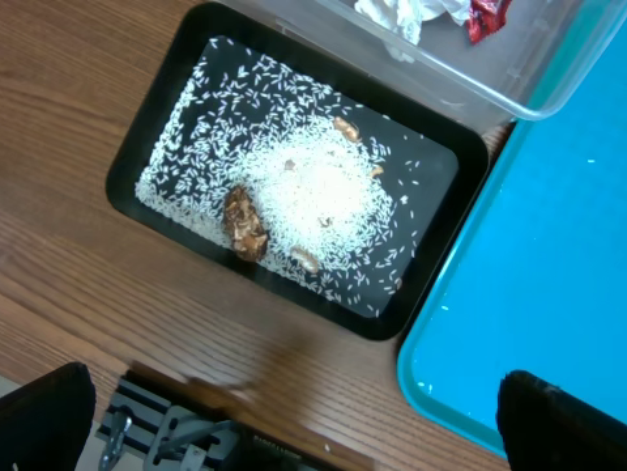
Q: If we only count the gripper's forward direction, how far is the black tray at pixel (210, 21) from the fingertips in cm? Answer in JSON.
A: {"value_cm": 32.6}
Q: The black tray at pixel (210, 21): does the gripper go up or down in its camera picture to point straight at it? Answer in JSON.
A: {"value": "up"}
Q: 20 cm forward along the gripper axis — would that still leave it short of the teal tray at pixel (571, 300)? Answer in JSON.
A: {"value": true}
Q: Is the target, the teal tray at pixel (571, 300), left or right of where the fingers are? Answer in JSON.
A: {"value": "right"}
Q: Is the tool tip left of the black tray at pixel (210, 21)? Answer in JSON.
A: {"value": false}
